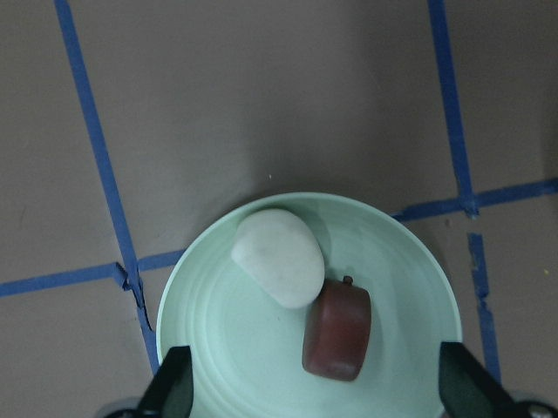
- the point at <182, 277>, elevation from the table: 2.7 centimetres
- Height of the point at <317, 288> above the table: 4.2 centimetres
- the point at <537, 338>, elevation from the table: 0.0 centimetres
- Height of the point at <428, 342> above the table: 1.7 centimetres
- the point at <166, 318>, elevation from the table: 2.8 centimetres
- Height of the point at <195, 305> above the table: 1.6 centimetres
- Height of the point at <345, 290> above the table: 3.4 centimetres
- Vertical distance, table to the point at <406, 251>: 2.0 centimetres
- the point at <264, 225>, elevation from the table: 3.6 centimetres
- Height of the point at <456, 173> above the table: 0.0 centimetres
